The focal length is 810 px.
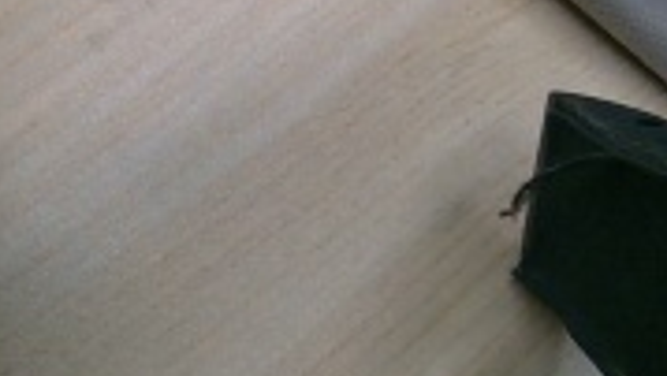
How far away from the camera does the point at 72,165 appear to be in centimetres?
10.5

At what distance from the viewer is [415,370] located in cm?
10.4

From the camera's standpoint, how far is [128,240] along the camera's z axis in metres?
0.103

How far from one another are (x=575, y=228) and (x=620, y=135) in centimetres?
1.1

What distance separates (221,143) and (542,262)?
42 mm

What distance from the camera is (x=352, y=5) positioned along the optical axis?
0.122 metres

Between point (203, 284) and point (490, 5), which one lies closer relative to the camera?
point (203, 284)

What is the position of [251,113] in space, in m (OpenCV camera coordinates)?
(-0.012, -0.010, 0.113)

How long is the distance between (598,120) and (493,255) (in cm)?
2.7

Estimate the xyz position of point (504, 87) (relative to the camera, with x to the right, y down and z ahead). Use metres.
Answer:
(0.023, -0.015, 0.121)

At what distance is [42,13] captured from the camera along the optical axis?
0.113 m

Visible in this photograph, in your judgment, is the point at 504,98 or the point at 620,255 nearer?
the point at 620,255

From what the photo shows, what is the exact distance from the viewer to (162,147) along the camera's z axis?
0.108 m

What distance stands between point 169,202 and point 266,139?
16mm

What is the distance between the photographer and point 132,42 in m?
0.113

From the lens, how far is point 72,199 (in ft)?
0.338

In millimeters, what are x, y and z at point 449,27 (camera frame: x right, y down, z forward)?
(16, -24, 124)

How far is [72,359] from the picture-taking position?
96mm

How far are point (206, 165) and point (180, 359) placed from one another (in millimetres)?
26
